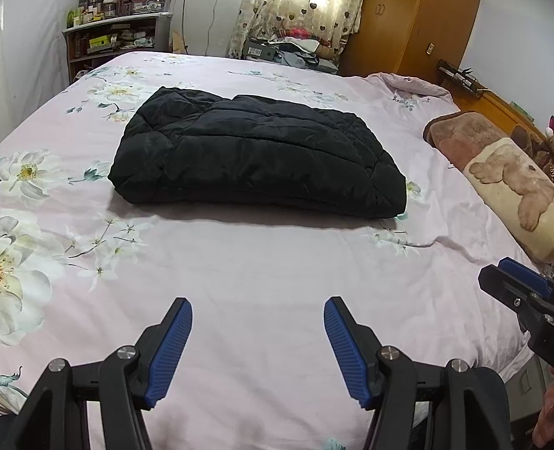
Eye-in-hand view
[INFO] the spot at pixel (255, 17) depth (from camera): 1400mm
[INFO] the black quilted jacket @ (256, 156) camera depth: 323mm
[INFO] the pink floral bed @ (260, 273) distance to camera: 305mm
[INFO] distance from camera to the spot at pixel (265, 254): 326mm
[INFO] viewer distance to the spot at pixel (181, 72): 748mm
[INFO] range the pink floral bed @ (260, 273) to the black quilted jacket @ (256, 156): 149mm
